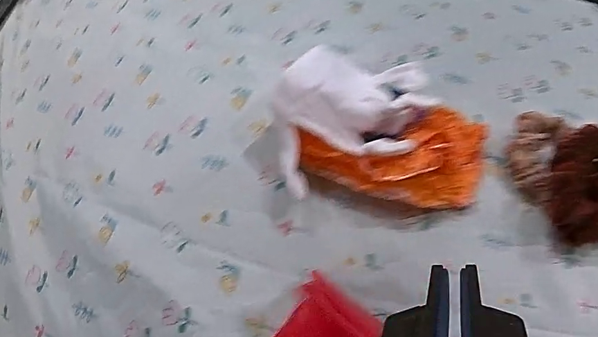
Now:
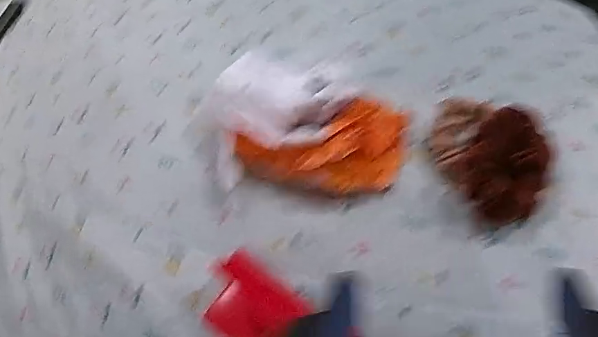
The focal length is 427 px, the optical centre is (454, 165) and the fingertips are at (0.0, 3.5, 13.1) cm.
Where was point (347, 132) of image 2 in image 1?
[431, 145]
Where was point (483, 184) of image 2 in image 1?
[574, 205]
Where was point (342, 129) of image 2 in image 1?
[425, 141]
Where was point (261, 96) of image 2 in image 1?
[335, 99]
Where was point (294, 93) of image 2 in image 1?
[370, 98]
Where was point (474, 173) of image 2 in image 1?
[566, 193]
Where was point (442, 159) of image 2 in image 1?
[522, 177]
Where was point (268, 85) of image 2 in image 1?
[342, 87]
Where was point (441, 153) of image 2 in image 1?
[521, 170]
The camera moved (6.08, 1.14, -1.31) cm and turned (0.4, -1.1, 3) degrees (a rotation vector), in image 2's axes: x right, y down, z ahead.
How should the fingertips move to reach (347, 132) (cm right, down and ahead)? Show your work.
Match in image 1: (431, 145)
Lens distortion: small
Corrected for the turn = (431, 145) rotated by (-0.4, 1.1, -3) degrees = (438, 149)
Shift in x = 438 - 347 = 91 px
Pixels from centre = 438 - 454 = -16 px
Depth = (focal length * move right - pixels from centre * move ahead) / shift = (427 * 6.08 - (-16) * (-1.31)) / 91 = (2596.16 - 20.96) / 91 = 2575.2 / 91 = 28.3 cm
Right of the camera: about -7.3 cm
Down from the camera: about -2.2 cm
From the fingertips = (right, down, depth) - fingertips = (-7.3, -2.2, 28.3) - (0.0, 3.5, 13.1) = (-7.3, -5.7, 15.2) cm
Between the fingers? no
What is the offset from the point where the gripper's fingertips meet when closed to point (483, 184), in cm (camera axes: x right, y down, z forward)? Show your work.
Match in image 1: (574, 205)
Lens distortion: small
Corrected for the turn = (574, 205) rotated by (-0.4, 1.1, -3) degrees = (585, 202)
Shift in x = 585 - 483 = 102 px
Pixels from centre = 585 - 454 = 131 px
Depth = (focal length * move right - pixels from centre * move ahead) / shift = (427 * 6.08 - 131 * (-1.31)) / 102 = (2596.16 - (-171.61)) / 102 = 2767.77 / 102 = 27.1 cm
Right of the camera = (x - centre x) * depth / focal length = (483 - 454) * 27.1 / 427 = 1.8 cm
Down from the camera = (y - centre y) * depth / focal length = (184 - 165) * 27.1 / 427 = 1.2 cm
From the fingertips = (right, down, depth) - fingertips = (1.8, 1.2, 27.1) - (0.0, 3.5, 13.1) = (1.8, -2.3, 14.0) cm
Between the fingers? no
